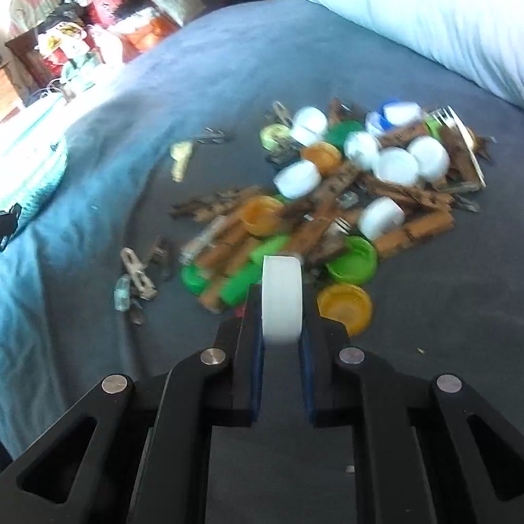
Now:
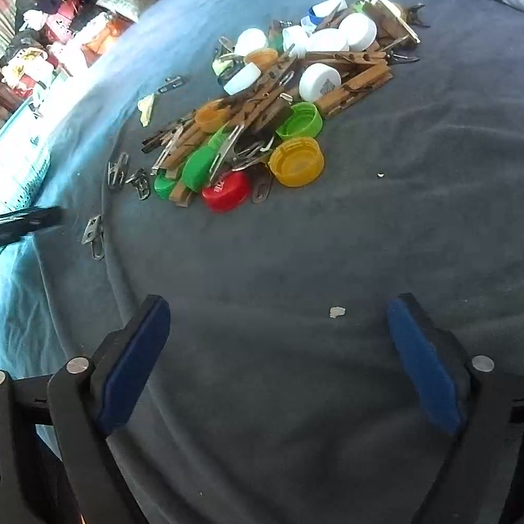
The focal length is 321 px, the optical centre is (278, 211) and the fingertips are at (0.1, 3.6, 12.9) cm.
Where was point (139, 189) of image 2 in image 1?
[160, 263]
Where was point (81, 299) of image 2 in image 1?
[86, 364]
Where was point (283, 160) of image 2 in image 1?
[331, 303]
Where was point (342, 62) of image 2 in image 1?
[408, 200]
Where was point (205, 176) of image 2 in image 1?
[245, 295]
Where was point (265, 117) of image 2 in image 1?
[321, 249]
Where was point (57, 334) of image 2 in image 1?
[54, 388]
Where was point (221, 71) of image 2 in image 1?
[271, 146]
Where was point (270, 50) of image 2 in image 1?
[330, 146]
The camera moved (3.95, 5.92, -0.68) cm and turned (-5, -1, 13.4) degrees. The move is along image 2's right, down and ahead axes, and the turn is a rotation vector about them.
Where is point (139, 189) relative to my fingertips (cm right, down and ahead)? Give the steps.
Match in image 1: (160, 263)
Lens distortion: too large to triangulate
Estimated depth ≈ 25.0 cm
Right of the camera ≈ -11.6 cm
Down from the camera ≈ -1.9 cm
Offset = (right, down, depth) - fingertips = (-11.6, -1.9, 25.0) - (0.1, 3.6, 12.9) = (-11.7, -5.5, 12.1) cm
Would closing now pinch that exact spot? no
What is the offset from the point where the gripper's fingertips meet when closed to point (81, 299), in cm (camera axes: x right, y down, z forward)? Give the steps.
Match in image 1: (86, 364)
Lens distortion: too large to triangulate
Estimated depth ≈ 19.8 cm
Right of the camera ≈ -14.5 cm
Down from the camera ≈ 6.5 cm
Offset = (right, down, depth) - fingertips = (-14.5, 6.5, 19.8) - (0.1, 3.6, 12.9) = (-14.6, 2.9, 6.9) cm
Would closing now pinch that exact spot? no
